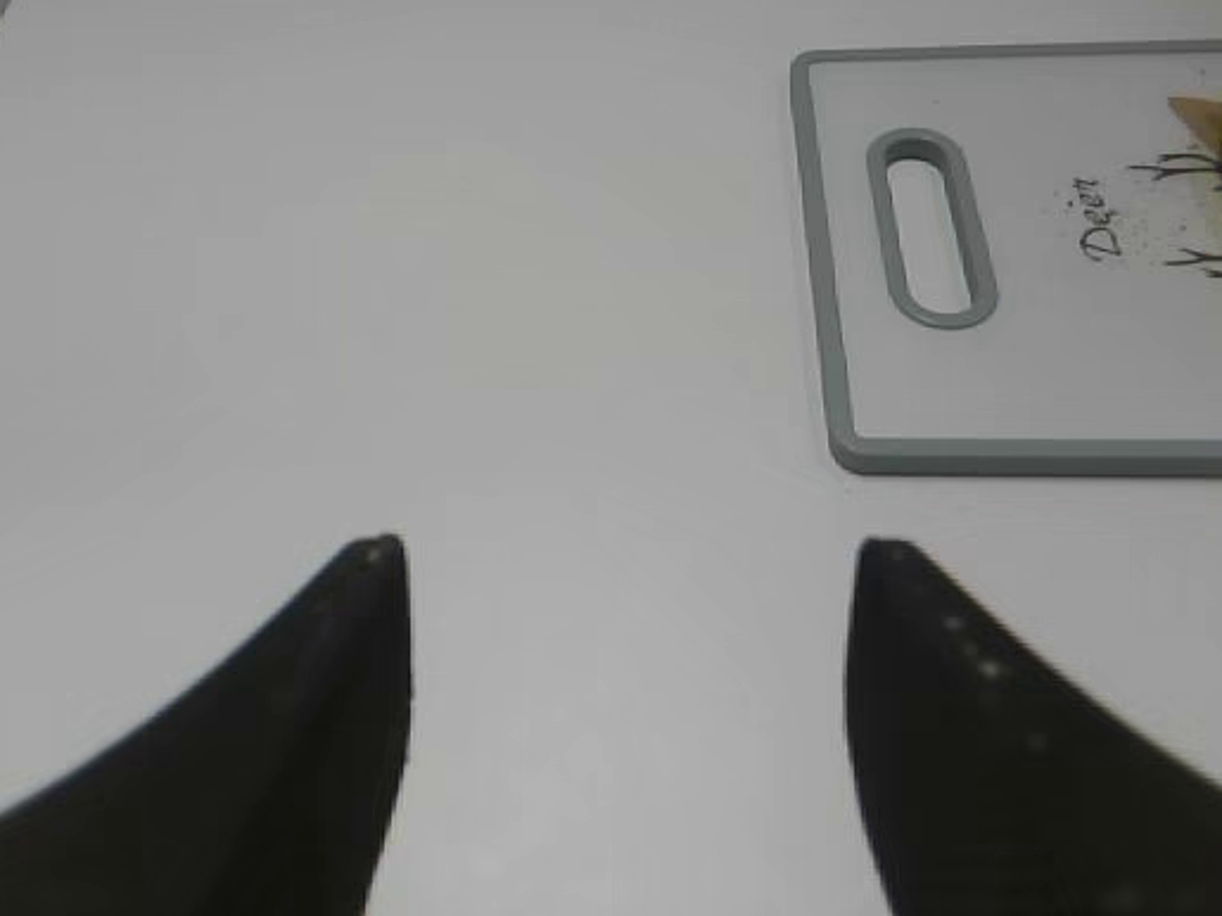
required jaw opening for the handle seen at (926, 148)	4.1cm
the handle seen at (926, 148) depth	49.9cm
